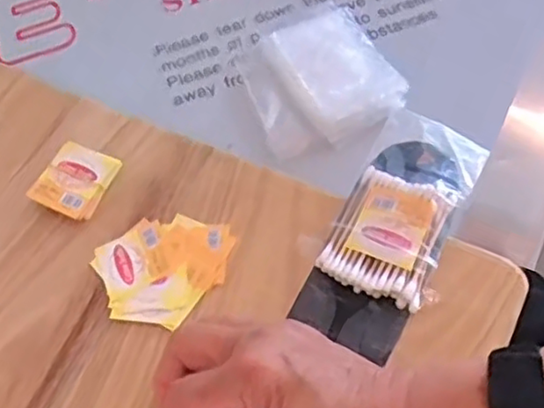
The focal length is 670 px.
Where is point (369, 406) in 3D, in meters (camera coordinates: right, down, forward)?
(0.043, 0.089, 0.292)

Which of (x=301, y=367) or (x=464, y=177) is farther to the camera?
(x=464, y=177)

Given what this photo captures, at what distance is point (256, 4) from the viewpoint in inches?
22.44

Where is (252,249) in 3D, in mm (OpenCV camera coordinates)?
(-12, 27, 401)

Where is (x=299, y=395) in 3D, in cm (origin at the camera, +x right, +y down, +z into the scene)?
(1.2, 8.4, 29.1)

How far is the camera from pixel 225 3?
57.2 cm

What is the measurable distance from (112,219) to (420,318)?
0.20 meters

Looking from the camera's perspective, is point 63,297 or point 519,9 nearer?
point 63,297

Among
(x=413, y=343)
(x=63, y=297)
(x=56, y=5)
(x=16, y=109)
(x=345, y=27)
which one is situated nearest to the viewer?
(x=413, y=343)

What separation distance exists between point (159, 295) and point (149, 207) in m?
0.06

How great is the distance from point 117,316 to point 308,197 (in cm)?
13.5

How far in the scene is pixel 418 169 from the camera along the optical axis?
39.9cm

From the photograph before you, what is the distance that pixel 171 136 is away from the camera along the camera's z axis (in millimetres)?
440

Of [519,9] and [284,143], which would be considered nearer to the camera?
[284,143]

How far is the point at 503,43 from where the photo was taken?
572 mm

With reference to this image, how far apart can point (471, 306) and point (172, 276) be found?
170 millimetres

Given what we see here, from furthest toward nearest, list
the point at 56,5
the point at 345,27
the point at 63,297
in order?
the point at 56,5
the point at 345,27
the point at 63,297

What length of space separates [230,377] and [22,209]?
20.6cm

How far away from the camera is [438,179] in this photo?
1.289 feet

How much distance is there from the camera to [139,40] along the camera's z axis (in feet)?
1.84

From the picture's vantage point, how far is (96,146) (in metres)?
0.44

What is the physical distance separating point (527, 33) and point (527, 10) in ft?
0.07

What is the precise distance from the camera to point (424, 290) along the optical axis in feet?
1.23
